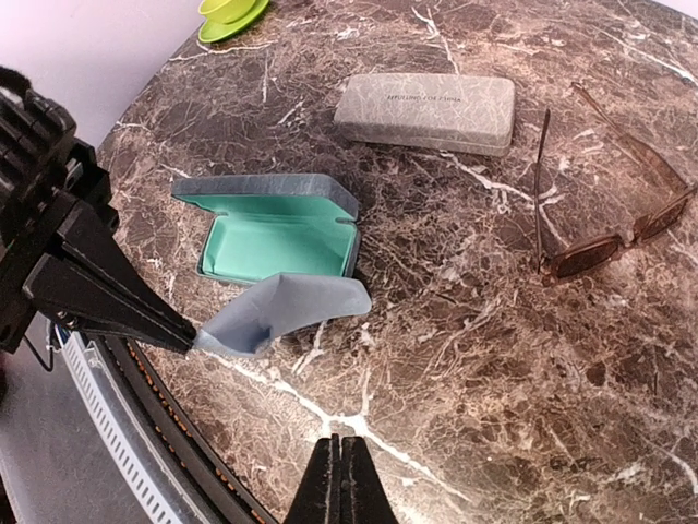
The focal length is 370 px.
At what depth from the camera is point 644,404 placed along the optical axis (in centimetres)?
18.7

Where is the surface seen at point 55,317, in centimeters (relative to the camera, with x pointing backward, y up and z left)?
(-13.7, -2.5, 13.1)

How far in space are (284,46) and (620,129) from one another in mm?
435

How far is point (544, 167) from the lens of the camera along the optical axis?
0.895ft

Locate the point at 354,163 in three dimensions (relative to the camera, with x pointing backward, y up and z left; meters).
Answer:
(-0.345, 0.094, -0.015)

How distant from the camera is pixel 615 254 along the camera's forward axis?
22.8 centimetres

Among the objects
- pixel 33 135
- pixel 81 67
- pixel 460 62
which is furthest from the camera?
pixel 81 67

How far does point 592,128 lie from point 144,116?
65.2 centimetres

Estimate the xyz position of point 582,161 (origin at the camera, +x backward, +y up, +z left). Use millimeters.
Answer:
(-261, 85, -205)

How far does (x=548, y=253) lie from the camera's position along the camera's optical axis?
0.824 ft

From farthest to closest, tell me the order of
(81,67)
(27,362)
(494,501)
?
(81,67)
(27,362)
(494,501)

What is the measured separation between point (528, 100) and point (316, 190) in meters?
0.22

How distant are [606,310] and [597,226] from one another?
66mm

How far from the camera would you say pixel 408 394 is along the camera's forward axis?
257mm

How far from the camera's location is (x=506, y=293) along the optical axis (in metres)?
0.25

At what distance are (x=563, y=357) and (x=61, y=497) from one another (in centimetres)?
61.0

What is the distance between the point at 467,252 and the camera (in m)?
0.28

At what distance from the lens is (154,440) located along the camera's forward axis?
32.3 centimetres

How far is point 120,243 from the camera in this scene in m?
0.45

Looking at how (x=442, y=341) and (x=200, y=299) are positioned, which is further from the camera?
(x=200, y=299)

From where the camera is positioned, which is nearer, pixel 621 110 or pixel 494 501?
pixel 494 501

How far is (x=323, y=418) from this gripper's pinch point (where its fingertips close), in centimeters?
19.3

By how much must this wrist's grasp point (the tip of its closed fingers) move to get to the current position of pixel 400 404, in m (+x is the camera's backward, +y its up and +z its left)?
(-0.163, -0.051, -0.045)

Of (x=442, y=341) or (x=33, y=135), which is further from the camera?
(x=442, y=341)

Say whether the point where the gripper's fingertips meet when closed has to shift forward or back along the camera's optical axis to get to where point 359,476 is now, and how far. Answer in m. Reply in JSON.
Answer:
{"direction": "back", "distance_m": 0.021}

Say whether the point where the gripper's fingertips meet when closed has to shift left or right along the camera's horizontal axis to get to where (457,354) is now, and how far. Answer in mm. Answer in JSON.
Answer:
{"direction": "right", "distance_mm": 85}

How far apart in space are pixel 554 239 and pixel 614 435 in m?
0.15
